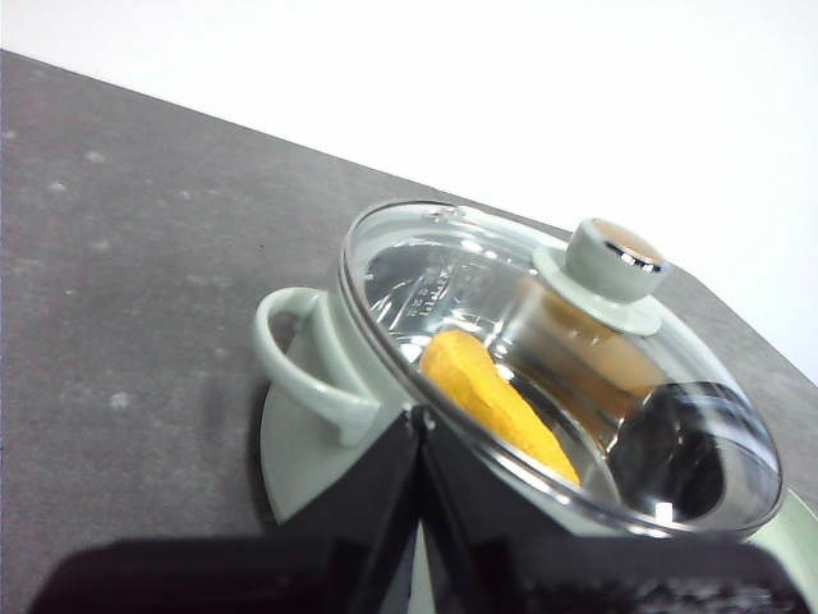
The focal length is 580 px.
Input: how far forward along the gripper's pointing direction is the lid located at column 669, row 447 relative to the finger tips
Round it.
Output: 0.18 meters
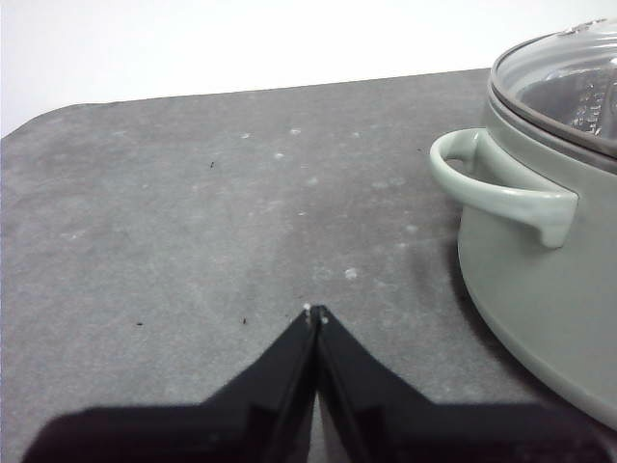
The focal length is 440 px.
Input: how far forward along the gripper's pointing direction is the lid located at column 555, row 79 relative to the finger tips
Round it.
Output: 0.18 meters
